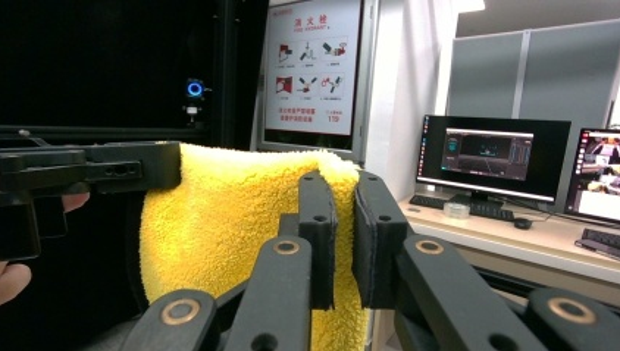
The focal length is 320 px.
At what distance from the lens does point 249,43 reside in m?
1.450

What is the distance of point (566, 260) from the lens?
1.023 metres

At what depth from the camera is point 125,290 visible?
1.492 metres

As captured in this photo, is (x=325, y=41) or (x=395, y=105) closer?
(x=395, y=105)

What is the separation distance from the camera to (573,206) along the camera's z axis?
1.311 m

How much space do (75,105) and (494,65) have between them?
6.198 ft

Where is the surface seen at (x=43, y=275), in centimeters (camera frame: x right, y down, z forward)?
(-102.2, 38.4, 121.3)

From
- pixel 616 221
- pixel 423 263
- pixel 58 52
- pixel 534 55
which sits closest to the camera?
pixel 423 263

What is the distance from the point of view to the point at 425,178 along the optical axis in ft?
5.571

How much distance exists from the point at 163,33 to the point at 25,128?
63.3 centimetres

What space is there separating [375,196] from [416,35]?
1.553 meters

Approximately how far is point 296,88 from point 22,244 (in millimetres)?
1487

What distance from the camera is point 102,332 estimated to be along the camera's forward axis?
1.455 metres

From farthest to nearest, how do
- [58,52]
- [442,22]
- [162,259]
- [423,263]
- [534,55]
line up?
[442,22] → [534,55] → [58,52] → [162,259] → [423,263]

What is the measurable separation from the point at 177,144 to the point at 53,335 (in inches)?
64.37

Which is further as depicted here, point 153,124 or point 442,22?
point 442,22

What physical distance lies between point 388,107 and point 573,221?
3.133 feet

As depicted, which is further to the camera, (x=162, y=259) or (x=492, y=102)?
(x=492, y=102)

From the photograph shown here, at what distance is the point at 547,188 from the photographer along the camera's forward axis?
137.8 cm

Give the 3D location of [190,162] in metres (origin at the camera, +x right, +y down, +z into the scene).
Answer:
(-0.065, -0.007, 0.172)

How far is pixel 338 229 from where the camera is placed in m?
0.103

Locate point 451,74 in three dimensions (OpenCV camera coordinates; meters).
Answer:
(0.794, -0.567, 1.781)

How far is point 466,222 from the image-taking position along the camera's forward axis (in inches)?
51.01
